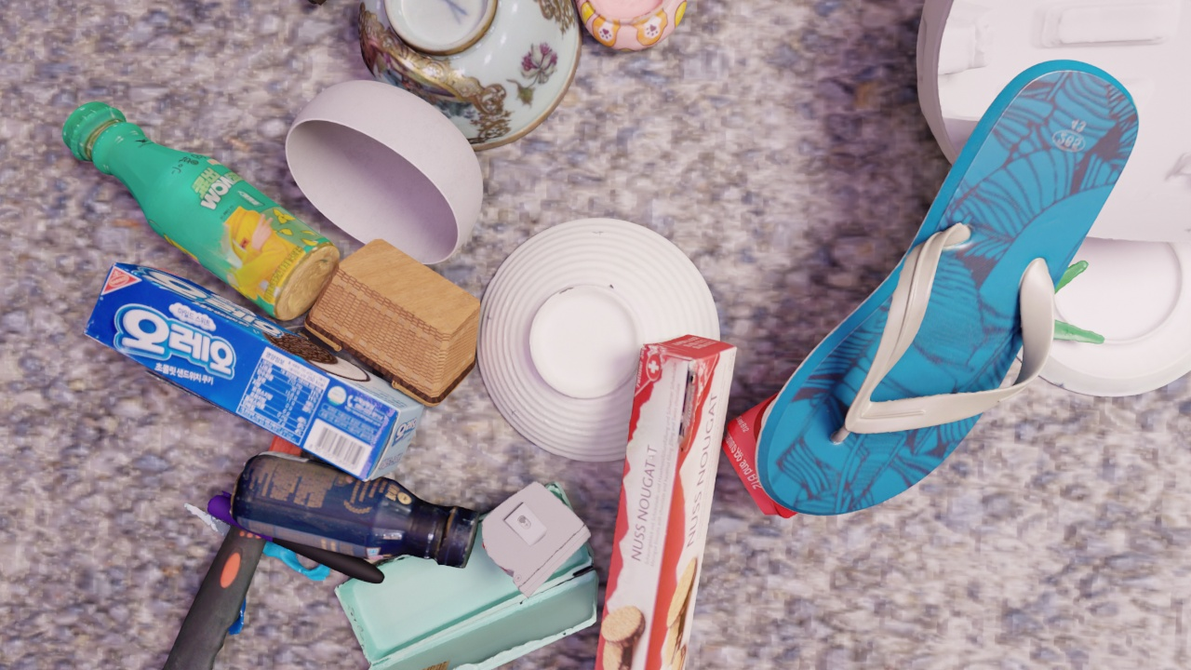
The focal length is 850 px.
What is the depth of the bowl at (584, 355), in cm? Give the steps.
Endpoints: (662, 235), (510, 424)
Physical size: about 16.6 cm
Apparent size = sqrt((662 - 510)^2 + (424 - 235)^2) = 243 px
Depth = focal length * physical size / apparent size = 850 * 16.6 / 243 = 58.1 cm
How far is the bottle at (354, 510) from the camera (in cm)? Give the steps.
Endpoints: (234, 488), (474, 541)
Physical size: about 16.7 cm
Apparent size = sqrt((474 - 234)^2 + (541 - 488)^2) = 246 px
Depth = focal length * physical size / apparent size = 850 * 16.7 / 246 = 57.7 cm
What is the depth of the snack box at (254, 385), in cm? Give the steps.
Endpoints: (101, 291), (408, 446)
Physical size: about 23.6 cm
Apparent size = sqrt((408 - 101)^2 + (446 - 291)^2) = 344 px
Depth = focal length * physical size / apparent size = 850 * 23.6 / 344 = 58.3 cm
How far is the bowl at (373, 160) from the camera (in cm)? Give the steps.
Endpoints: (298, 114), (472, 230)
Physical size: about 14.2 cm
Apparent size = sqrt((472 - 298)^2 + (230 - 114)^2) = 209 px
Depth = focal length * physical size / apparent size = 850 * 14.2 / 209 = 57.8 cm
